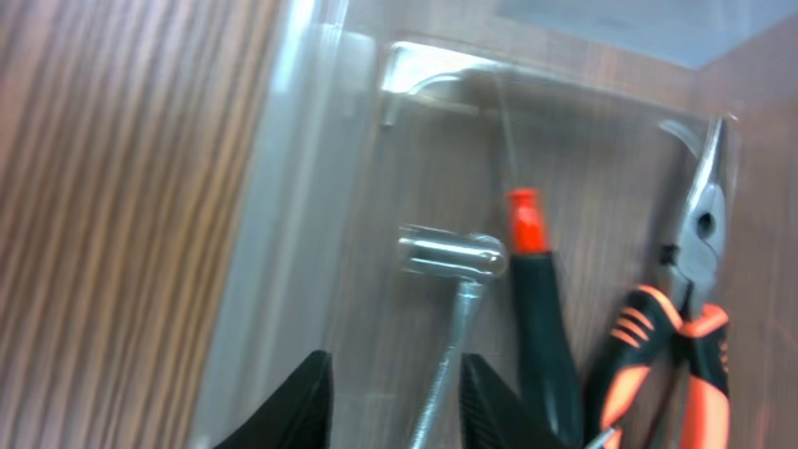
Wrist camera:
Operator: Report the depth value at the orange pliers near (668,313). [centimeters] Answer in JSON.
Robot: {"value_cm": 15.9}
Operator: Test item: indicate whether the orange pliers near (668,313) is located left or right of the gripper. Answer in JSON.
Robot: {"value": "right"}
